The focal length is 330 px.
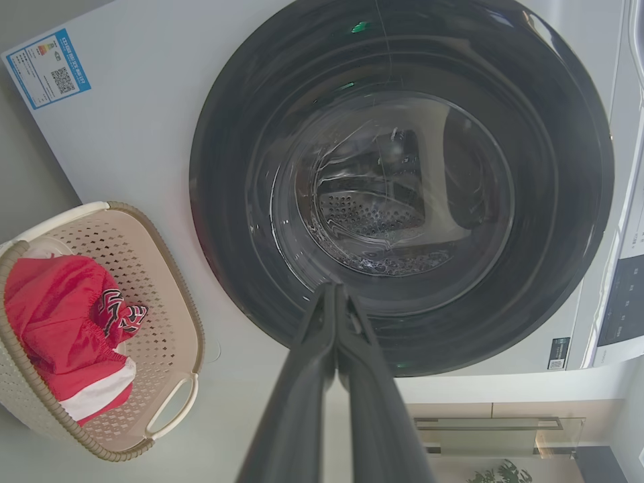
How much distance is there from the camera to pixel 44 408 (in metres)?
0.30

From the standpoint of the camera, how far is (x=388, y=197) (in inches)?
17.88

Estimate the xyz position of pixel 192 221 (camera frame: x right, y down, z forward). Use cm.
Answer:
(-18.4, -2.9, 47.6)

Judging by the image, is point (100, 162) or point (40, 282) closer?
point (40, 282)

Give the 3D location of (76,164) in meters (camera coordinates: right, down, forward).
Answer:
(-0.344, -0.109, 0.464)

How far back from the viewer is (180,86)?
396 mm

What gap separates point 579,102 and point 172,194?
484mm

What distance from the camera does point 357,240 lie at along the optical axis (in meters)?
0.48

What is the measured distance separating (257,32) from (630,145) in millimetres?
408

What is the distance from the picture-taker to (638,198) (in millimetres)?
354

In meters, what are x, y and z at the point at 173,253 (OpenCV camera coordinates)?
(-0.226, 0.019, 0.506)

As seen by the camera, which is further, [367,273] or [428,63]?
[367,273]

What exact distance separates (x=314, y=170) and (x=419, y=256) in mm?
194

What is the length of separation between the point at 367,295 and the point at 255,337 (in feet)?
0.70

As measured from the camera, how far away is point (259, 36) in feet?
1.09

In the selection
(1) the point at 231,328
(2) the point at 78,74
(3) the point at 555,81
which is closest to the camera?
(3) the point at 555,81

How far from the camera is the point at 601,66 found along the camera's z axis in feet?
1.02

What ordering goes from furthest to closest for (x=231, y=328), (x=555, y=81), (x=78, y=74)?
1. (x=231, y=328)
2. (x=78, y=74)
3. (x=555, y=81)

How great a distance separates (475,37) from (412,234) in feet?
0.79

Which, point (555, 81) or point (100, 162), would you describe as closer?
point (555, 81)

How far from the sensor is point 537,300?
15.48 inches

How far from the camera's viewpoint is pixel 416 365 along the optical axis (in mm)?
455

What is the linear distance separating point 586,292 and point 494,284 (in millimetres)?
122
